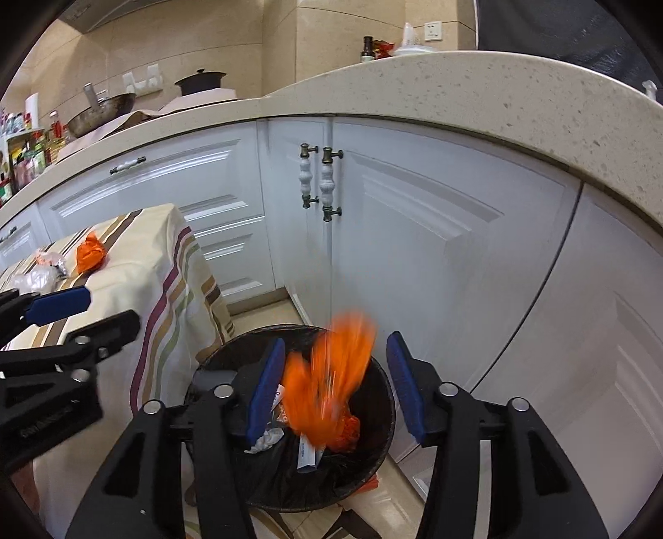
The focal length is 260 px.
Check whether the distance from the camera to the clothed table at (136, 264) is below 100 millimetres. Return a boolean. -> False
Less than 400 millimetres from the camera: is that where the bin at (381, 397) is? Return a boolean. -> True
Give me the range from the camera to point (321, 123). -> 349 millimetres
Does the gap between the lens and the blurred orange wrapper at (327, 386) exceed 100 millimetres? Return a boolean. -> True
Which is the far one, point (370, 127) or point (432, 453)? -> Point (432, 453)
How far is point (436, 125) from me, looking through this camera? -> 180 millimetres
Estimate depth: point (378, 306). -> 370 millimetres
How far back from the lens is point (422, 316)? -> 284 millimetres
